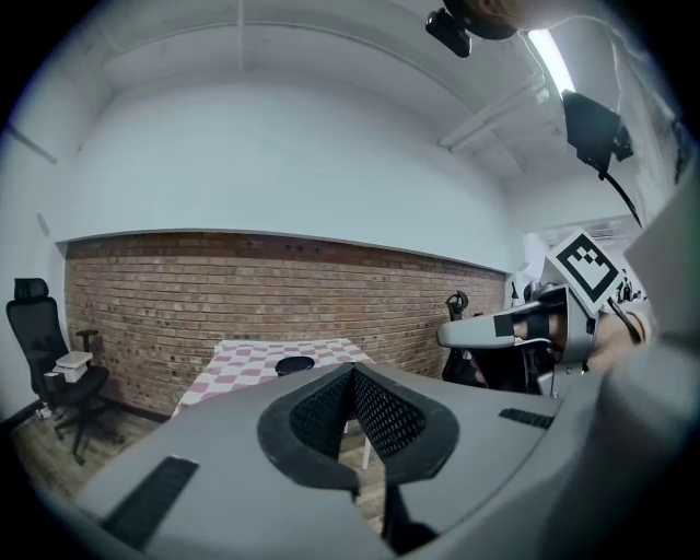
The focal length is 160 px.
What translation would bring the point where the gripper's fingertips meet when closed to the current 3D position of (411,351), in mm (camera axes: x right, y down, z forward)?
(544, 590, 1268)

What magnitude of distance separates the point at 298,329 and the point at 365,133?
1615 mm

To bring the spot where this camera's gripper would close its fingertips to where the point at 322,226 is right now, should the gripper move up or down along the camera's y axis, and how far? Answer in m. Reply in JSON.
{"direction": "up", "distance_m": 0.383}

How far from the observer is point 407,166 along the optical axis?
4.075ft

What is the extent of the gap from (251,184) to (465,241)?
1919 mm

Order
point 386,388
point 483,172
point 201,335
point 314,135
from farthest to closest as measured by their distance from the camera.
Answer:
point 483,172 → point 314,135 → point 201,335 → point 386,388

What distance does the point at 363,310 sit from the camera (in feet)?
3.979

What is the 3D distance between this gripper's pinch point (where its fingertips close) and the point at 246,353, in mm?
919

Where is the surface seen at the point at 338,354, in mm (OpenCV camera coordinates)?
(-67, 409, 860)

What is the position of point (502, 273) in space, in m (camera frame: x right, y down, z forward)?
(2.446, -0.108, 2.110)

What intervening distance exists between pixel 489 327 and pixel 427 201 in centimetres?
150.6

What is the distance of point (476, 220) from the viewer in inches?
63.17

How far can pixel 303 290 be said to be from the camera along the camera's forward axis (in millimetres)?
1061

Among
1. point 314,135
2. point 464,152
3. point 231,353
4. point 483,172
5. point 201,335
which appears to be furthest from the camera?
point 483,172

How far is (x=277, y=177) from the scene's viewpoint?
873 mm

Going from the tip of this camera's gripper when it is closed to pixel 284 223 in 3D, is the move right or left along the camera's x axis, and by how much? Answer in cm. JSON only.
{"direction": "left", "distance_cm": 39.1}

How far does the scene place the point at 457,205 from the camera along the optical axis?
4.848 ft

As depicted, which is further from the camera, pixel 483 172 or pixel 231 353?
pixel 483 172

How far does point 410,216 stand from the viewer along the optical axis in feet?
4.027

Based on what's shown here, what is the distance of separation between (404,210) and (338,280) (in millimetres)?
748

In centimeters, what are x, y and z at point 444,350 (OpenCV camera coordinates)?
(100.0, 74.6, 154.7)

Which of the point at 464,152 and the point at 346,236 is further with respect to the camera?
the point at 464,152

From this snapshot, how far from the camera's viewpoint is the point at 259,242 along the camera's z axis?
3.161ft

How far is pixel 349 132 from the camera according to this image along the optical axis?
1048mm

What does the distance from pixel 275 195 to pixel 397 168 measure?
99.8 cm

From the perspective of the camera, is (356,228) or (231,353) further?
(356,228)

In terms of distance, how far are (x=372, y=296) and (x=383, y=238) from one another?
1.436 feet
